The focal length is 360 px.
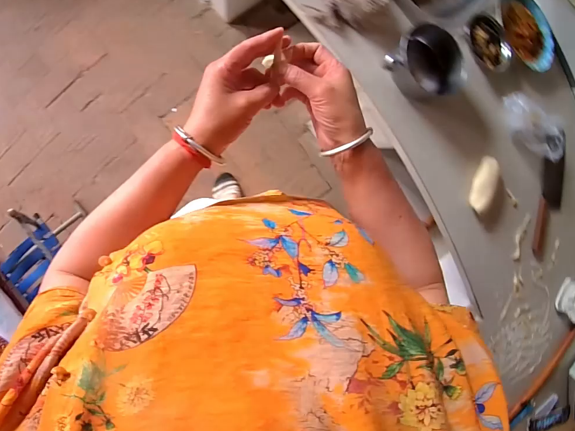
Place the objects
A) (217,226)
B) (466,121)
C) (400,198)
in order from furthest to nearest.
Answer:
(466,121) > (400,198) > (217,226)

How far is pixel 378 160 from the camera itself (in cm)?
37.6

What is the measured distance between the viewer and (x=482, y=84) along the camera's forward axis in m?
0.64

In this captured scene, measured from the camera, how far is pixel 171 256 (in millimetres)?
252

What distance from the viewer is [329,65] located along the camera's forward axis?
1.222ft

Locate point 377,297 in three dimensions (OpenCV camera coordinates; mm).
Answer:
(69, 60, 257)

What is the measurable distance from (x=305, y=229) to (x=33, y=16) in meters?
1.63

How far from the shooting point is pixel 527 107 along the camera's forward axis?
616 mm

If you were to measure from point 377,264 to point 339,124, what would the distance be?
0.488 ft

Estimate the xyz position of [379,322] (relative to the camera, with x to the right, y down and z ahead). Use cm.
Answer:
(6.8, 7.4, 24.4)

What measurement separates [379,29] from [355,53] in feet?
0.24

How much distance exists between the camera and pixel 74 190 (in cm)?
128.7

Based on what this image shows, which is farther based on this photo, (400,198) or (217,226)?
(400,198)

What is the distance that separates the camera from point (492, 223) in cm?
70.9

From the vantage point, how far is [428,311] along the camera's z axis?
27.3 centimetres

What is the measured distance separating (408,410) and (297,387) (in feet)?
0.26

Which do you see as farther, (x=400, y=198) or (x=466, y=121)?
(x=466, y=121)

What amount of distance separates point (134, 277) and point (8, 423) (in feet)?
0.46

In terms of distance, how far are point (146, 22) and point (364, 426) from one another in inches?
58.05

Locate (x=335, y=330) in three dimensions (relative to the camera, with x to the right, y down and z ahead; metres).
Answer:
(0.035, 0.075, 0.230)

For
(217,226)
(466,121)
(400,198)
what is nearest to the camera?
(217,226)

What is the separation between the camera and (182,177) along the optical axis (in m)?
0.34
